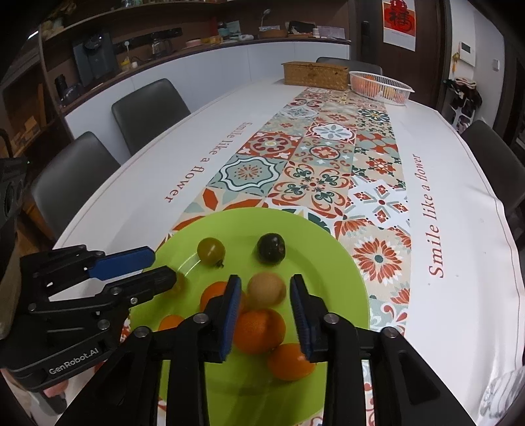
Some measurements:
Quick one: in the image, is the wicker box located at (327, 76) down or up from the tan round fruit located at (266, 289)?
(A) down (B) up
B
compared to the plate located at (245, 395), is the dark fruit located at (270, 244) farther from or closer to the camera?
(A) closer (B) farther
B
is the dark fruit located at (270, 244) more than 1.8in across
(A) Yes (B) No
B
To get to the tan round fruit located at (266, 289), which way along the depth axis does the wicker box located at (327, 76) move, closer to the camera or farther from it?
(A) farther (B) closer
B
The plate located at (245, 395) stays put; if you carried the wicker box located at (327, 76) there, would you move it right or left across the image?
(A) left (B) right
A
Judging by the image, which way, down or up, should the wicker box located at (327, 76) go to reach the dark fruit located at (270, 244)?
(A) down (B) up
A
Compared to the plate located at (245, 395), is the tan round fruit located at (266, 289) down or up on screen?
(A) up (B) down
A
